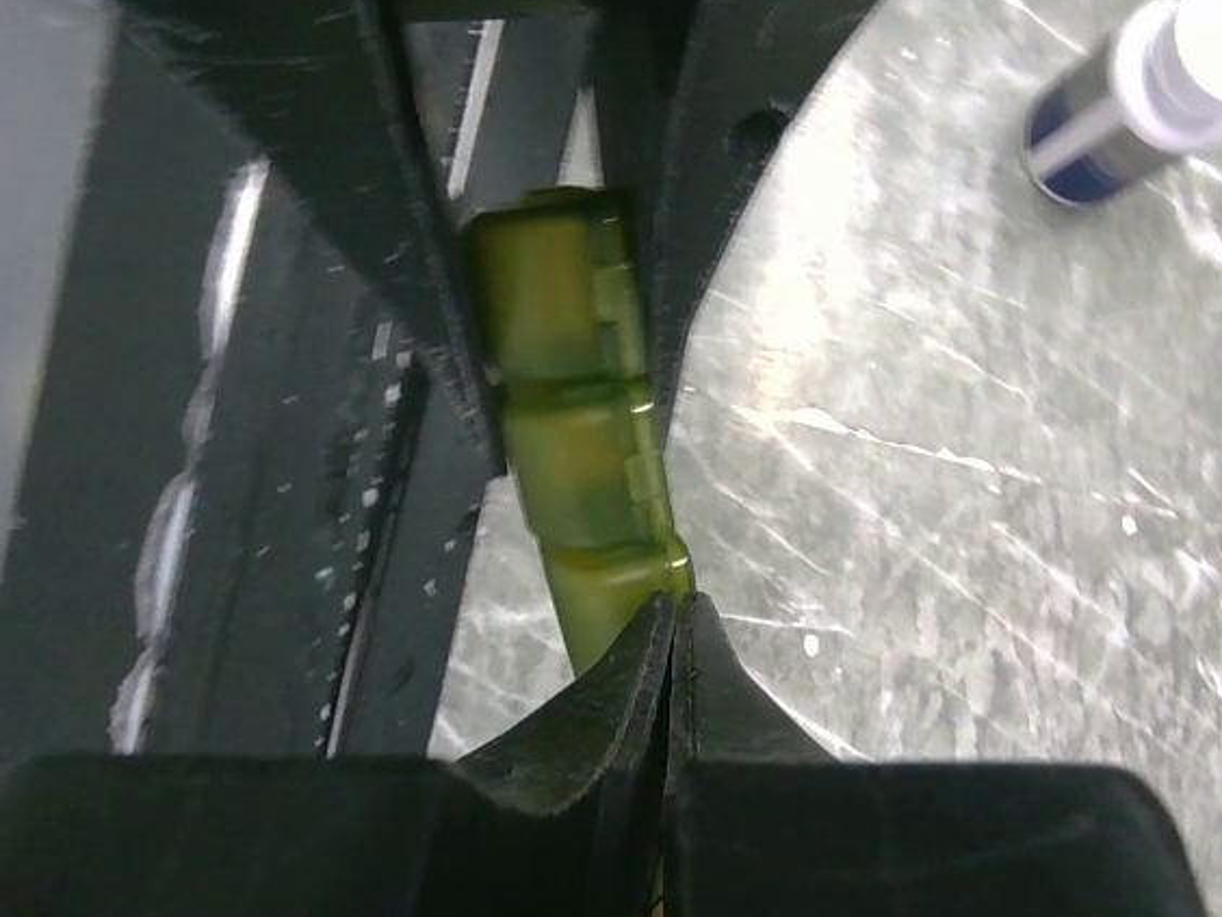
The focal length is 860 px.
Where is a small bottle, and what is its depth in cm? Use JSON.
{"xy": [1177, 76], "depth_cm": 25.8}
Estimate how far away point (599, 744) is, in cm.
8.1
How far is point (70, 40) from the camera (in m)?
0.288
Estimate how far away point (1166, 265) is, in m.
0.349
